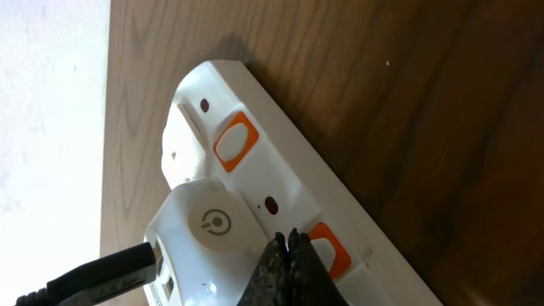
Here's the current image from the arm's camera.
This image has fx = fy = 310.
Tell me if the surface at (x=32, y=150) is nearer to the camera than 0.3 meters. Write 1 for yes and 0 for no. 0
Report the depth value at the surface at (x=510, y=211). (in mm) The camera is 74 millimeters from the surface at (x=510, y=211).
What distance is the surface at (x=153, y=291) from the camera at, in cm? Maybe 11.6 centimeters.
